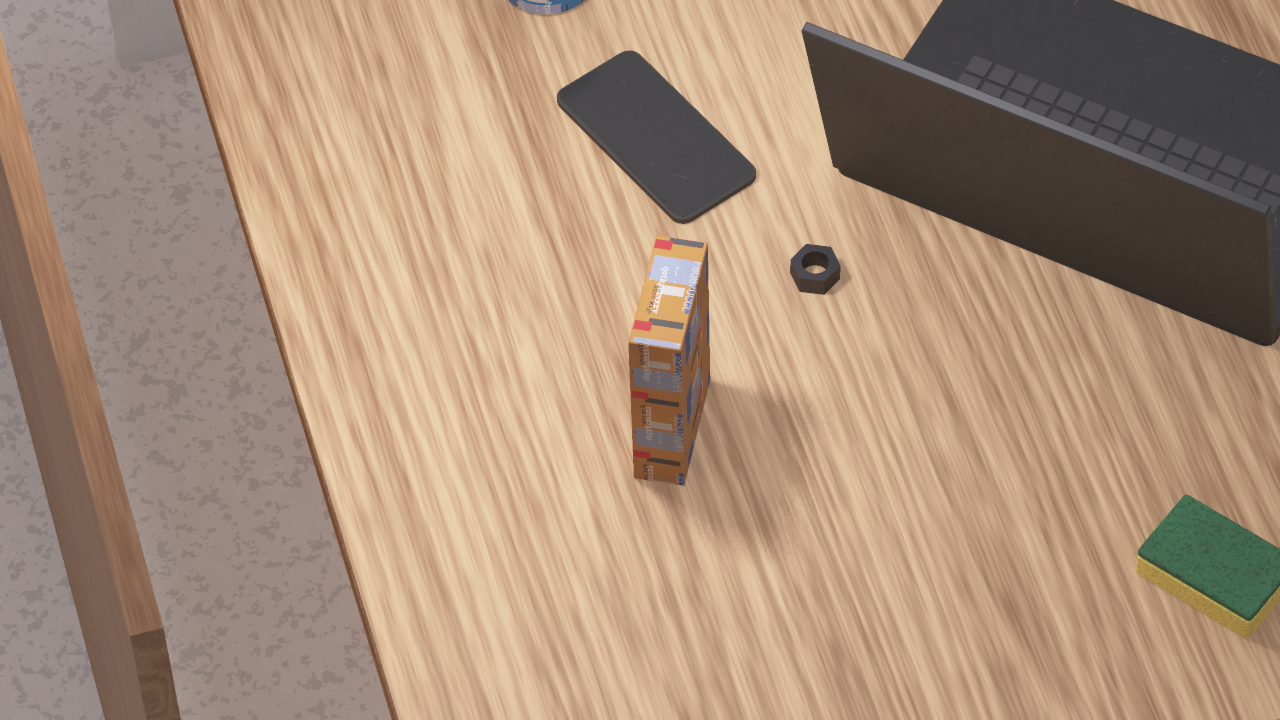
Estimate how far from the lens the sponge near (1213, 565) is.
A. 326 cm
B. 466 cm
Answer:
A
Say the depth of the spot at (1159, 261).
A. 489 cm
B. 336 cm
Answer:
B
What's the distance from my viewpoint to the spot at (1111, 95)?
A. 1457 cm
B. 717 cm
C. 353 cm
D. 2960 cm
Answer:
C
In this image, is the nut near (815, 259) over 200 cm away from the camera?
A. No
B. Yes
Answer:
B
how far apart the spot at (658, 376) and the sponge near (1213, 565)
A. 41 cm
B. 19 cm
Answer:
A
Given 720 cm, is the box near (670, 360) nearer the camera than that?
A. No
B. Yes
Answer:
B
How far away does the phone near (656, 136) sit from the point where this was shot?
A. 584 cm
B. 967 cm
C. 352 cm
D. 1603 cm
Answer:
C
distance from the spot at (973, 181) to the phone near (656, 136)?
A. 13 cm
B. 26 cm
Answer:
B
